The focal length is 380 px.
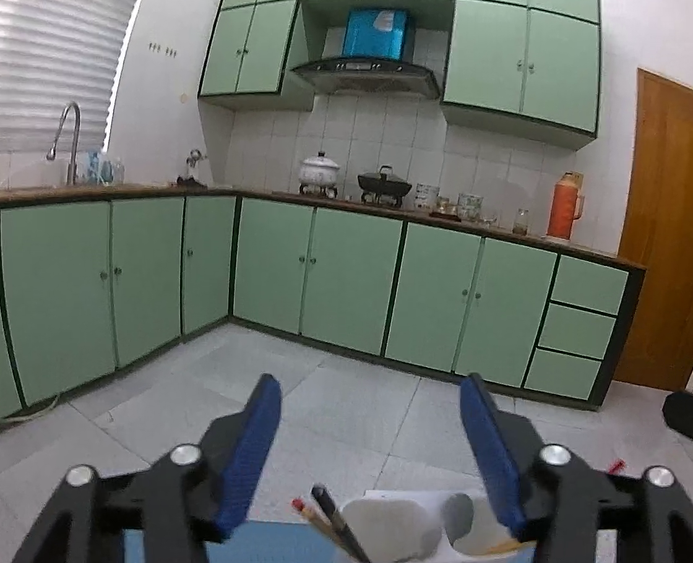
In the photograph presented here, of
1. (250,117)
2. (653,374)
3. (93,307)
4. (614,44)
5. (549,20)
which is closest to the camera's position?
(93,307)

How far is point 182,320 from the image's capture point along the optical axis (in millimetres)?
1795

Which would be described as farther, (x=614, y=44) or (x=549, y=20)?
(x=614, y=44)

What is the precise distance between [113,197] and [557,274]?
74.68 inches

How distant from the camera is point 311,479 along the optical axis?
107.5cm

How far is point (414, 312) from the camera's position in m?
1.824

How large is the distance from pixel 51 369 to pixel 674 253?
3.239 m

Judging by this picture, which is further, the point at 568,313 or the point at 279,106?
the point at 279,106

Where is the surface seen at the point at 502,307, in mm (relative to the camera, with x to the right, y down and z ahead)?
(726, 118, 1664)

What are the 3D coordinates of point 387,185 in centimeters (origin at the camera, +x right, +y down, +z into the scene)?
(21.3, -50.5, 195.6)

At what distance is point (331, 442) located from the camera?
127.4 cm

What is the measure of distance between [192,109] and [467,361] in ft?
7.356

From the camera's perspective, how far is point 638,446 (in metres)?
1.261

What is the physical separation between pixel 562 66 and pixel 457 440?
179.2 cm

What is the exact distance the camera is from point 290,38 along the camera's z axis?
1886 millimetres

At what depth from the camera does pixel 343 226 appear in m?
1.868

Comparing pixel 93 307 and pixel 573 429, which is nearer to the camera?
pixel 93 307

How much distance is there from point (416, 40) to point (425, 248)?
143.1 centimetres

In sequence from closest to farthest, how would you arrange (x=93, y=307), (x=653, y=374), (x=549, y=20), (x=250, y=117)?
(x=93, y=307) → (x=549, y=20) → (x=653, y=374) → (x=250, y=117)

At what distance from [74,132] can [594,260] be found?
243.1cm

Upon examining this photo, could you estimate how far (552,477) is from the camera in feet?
0.240

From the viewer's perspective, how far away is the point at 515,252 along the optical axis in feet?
5.242

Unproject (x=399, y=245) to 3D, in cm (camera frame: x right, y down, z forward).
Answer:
(25.0, -17.2, 178.7)
